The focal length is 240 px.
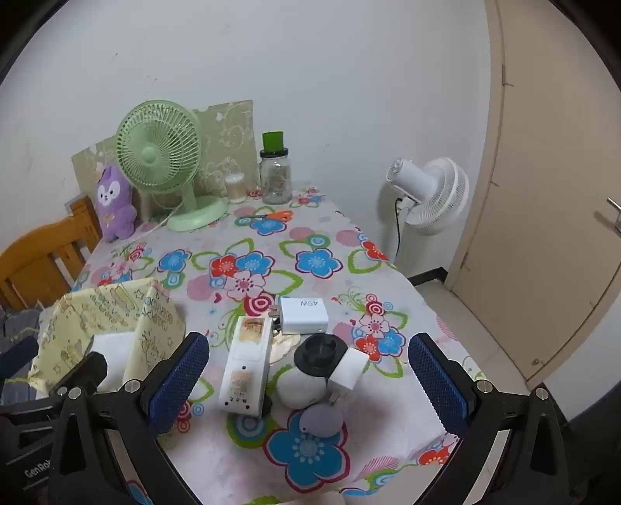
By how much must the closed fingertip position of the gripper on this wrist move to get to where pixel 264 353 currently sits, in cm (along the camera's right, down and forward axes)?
(-4.9, 5.8, 11.7)

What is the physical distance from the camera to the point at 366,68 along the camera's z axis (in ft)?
1.790

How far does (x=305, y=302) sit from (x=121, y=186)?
1.932ft

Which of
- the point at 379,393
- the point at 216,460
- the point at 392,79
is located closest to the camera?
the point at 216,460

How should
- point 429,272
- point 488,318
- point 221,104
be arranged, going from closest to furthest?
1. point 221,104
2. point 488,318
3. point 429,272

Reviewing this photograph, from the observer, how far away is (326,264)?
1.342ft

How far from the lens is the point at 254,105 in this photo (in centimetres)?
54.6

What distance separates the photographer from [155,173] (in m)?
0.390

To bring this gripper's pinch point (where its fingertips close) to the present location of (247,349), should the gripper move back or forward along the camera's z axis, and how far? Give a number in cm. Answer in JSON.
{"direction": "forward", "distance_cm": 12.0}

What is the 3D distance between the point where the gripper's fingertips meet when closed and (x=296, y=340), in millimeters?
165

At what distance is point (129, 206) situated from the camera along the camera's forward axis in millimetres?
506

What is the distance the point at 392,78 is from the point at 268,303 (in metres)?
0.801

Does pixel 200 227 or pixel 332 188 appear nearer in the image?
pixel 200 227

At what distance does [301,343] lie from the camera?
28.7 cm

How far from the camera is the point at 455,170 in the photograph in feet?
1.959

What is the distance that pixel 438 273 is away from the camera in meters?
1.359

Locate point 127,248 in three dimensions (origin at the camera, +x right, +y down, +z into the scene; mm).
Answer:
(-460, -46, 482)

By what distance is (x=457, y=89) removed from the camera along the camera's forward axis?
0.635m

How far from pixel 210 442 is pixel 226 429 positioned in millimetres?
25

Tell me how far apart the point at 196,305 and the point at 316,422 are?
24.5cm

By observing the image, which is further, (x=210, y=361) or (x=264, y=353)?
(x=210, y=361)

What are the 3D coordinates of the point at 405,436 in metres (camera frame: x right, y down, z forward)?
(0.100, 0.176, 0.186)

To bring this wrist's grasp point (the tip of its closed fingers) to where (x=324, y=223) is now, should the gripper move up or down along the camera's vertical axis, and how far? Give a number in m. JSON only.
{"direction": "up", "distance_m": 0.130}

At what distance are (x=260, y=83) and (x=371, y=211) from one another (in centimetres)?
61.6

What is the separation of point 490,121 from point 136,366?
138.7 cm

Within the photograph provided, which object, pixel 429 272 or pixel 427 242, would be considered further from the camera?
pixel 429 272

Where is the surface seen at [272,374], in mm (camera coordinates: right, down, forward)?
(-42, 125, 256)
